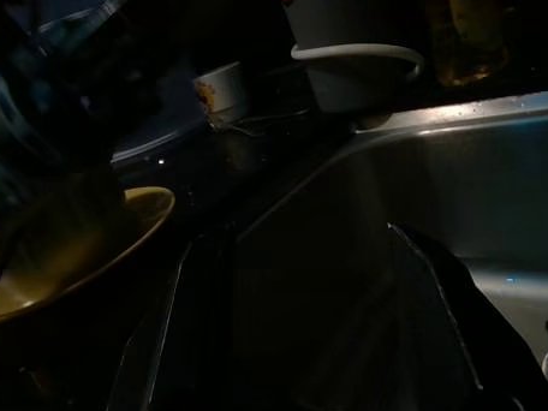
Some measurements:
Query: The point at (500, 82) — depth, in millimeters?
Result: 474mm.
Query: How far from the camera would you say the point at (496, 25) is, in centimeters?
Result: Looks like 47.9cm.
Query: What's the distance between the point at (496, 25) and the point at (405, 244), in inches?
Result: ~18.4in
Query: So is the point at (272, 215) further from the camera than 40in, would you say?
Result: No
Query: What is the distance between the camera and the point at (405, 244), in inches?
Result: Looks like 3.9in.
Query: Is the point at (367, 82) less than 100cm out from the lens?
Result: Yes
